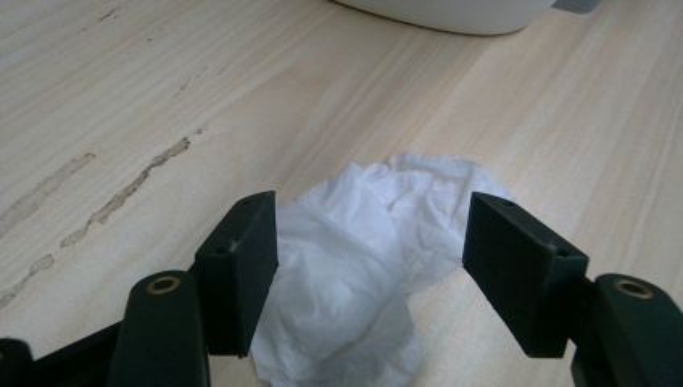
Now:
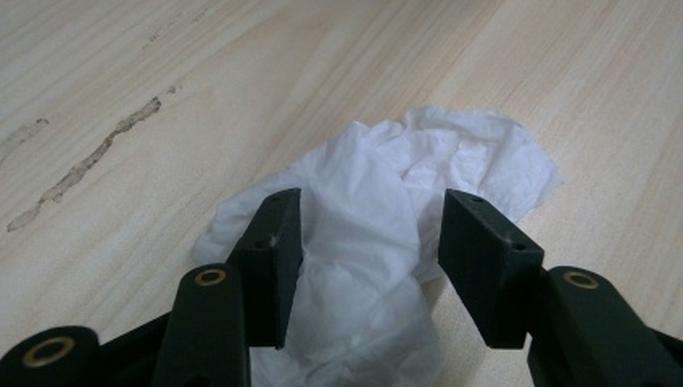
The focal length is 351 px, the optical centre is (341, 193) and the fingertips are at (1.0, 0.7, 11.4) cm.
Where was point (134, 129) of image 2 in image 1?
[167, 164]
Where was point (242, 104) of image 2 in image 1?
[257, 145]
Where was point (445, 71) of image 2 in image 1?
[423, 122]
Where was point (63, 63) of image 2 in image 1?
[108, 106]
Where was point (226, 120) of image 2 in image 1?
[243, 158]
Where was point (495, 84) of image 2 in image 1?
[463, 134]
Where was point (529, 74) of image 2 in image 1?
[491, 126]
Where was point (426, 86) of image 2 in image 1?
[407, 134]
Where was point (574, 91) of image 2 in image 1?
[526, 140]
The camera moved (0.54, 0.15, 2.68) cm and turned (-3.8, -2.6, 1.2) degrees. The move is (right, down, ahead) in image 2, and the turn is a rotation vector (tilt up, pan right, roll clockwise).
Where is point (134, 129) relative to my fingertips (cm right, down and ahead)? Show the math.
Match in image 1: (167, 164)
Lens distortion: small
Corrected for the turn = (167, 164) rotated by (3.8, 2.6, -1.2) degrees = (184, 145)
Parallax in x = 184 - 134 = 50 px
Pixels from centre = 184 - 341 = -157 px
Depth = (focal length * move right - pixels from centre * move ahead) / parallax = (351 * 0.54 - (-157) * 2.68) / 50 = (189.54 - (-420.76)) / 50 = 610.3 / 50 = 12.2 cm
Right of the camera = (x - centre x) * depth / focal length = (134 - 341) * 12.2 / 351 = -7.2 cm
Down from the camera = (y - centre y) * depth / focal length = (129 - 193) * 12.2 / 351 = -2.2 cm
From the fingertips = (right, down, depth) - fingertips = (-7.2, -2.2, 12.2) - (1.0, 0.7, 11.4) = (-8.2, -2.9, 0.8) cm
Between the fingers? no
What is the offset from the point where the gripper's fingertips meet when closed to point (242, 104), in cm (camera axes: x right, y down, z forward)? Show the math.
Match in image 1: (257, 145)
Lens distortion: small
Corrected for the turn = (257, 145) rotated by (3.8, 2.6, -1.2) degrees = (272, 123)
Parallax in x = 272 - 242 = 30 px
Pixels from centre = 272 - 341 = -69 px
Depth = (focal length * move right - pixels from centre * move ahead) / parallax = (351 * 0.54 - (-69) * 2.68) / 30 = (189.54 - (-184.92)) / 30 = 374.46 / 30 = 12.5 cm
Right of the camera = (x - centre x) * depth / focal length = (242 - 341) * 12.5 / 351 = -3.5 cm
Down from the camera = (y - centre y) * depth / focal length = (104 - 193) * 12.5 / 351 = -3.2 cm
From the fingertips = (right, down, depth) - fingertips = (-3.5, -3.2, 12.5) - (1.0, 0.7, 11.4) = (-4.5, -3.9, 1.1) cm
Between the fingers? no
